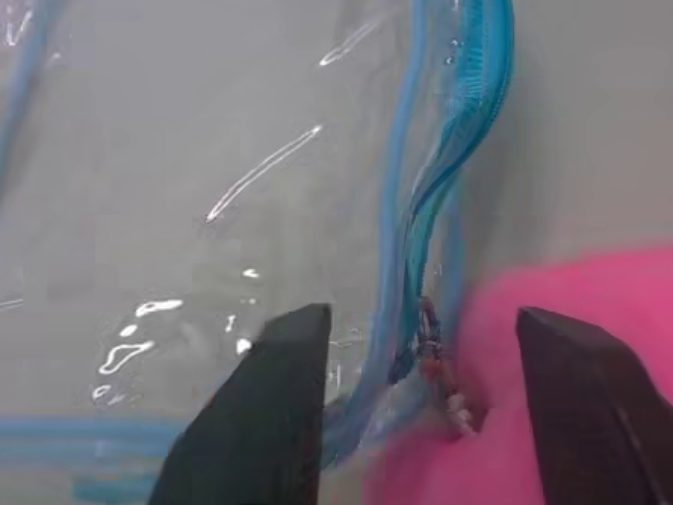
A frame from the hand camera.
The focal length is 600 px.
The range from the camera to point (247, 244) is 15.5 cm.
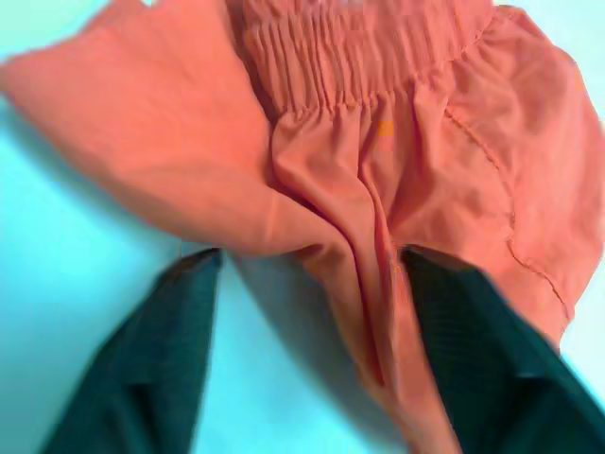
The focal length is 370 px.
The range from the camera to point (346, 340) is 10.9 cm.
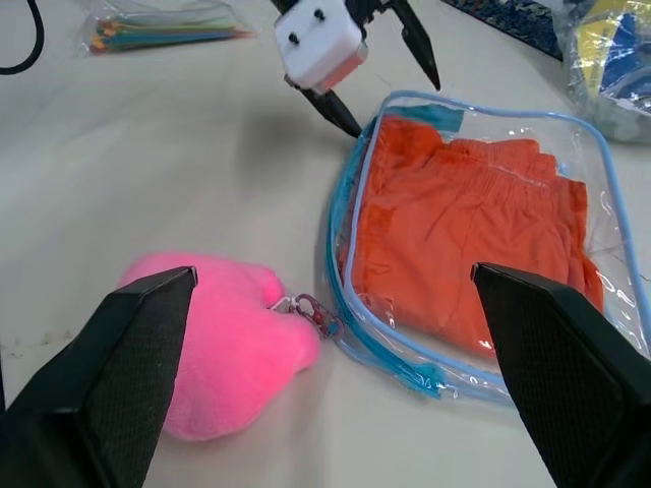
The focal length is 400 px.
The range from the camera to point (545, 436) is 7.2 cm.
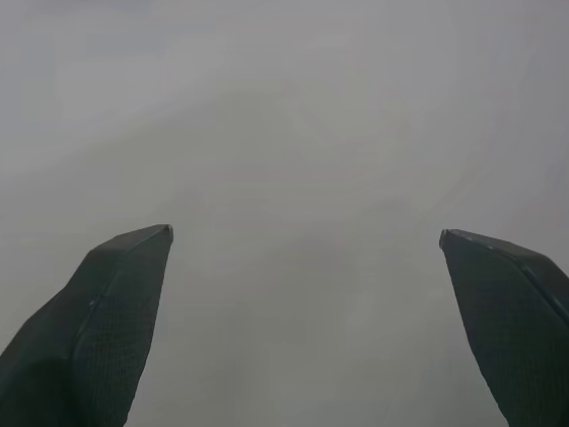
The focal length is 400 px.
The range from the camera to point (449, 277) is 9.8 cm.
